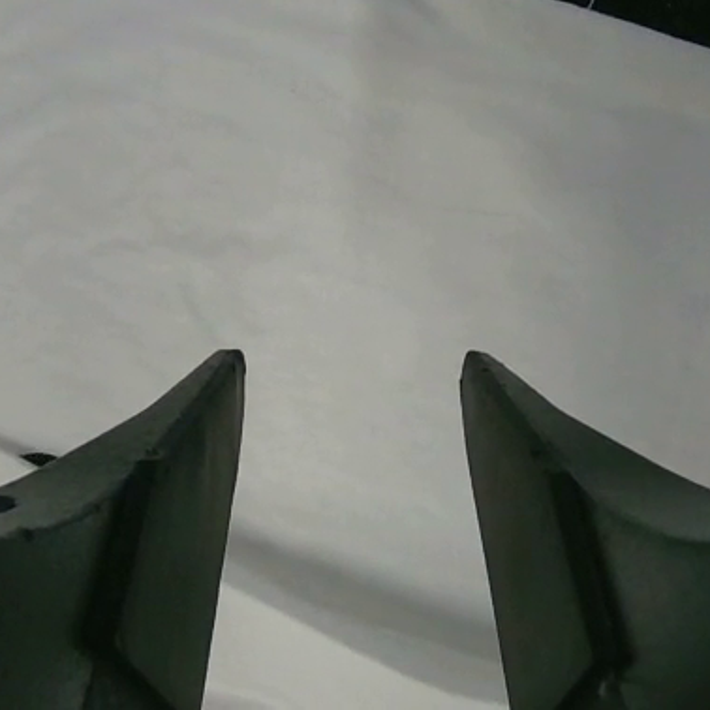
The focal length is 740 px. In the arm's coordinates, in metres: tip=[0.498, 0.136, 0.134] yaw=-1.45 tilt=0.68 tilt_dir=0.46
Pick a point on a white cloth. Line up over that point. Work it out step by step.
White cloth: pixel (123, 151)
Where the gripper would land: (440, 244)
Offset right in the picture ≈ -0.123 m
Offset up in the picture ≈ 0.032 m
Picture right, in the arm's axes = (cos(yaw), sin(yaw)) = (cos(-1.45), sin(-1.45)) = (0.121, -0.993)
Picture up, in the arm's axes = (-sin(yaw), cos(yaw)) = (0.993, 0.121)
Move = offset right × picture right + offset up × picture up = -0.123 × (0.121, -0.993) + 0.032 × (0.993, 0.121) = (0.017, 0.126) m
Goal = tip + move = (0.498, 0.136) + (0.017, 0.126) = (0.515, 0.262) m
Length of the move = √(0.017² + 0.126²) = 0.127 m
Already lined up (within 0.02 m)? 0.127 ≥ 0.02, so no
